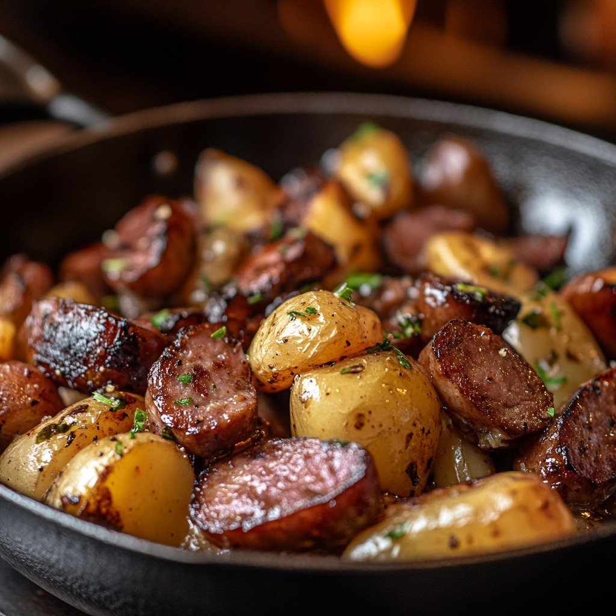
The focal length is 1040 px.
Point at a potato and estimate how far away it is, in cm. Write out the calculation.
Position in the image: (468, 520)
Endpoints: (350, 542), (564, 504)
Size in pixels = √((564 − 350)² + (542 − 504)²) = 217 px
Real size ≈ 4.5 cm
Depth = focal length × real size / size in pixels = 1040 × 4.5 / 217 = 21.6 cm
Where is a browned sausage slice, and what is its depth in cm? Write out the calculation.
Position in the image: (289, 496)
Endpoints: (190, 508), (378, 485)
Size in pixels = √((378 − 190)² + (508 − 485)²) = 189 px
Real size ≈ 3.9 cm
Depth = focal length × real size / size in pixels = 1040 × 3.9 / 189 = 21.5 cm
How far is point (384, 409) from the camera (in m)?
0.237
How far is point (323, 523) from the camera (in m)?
0.211
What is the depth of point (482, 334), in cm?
25.2
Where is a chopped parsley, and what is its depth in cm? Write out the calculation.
Position in the image: (390, 348)
Endpoints: (375, 344), (412, 366)
Size in pixels = √((412 − 375)² + (366 − 344)²) = 43 px
Real size ≈ 1.0 cm
Depth = focal length × real size / size in pixels = 1040 × 1.0 / 43 = 24.2 cm
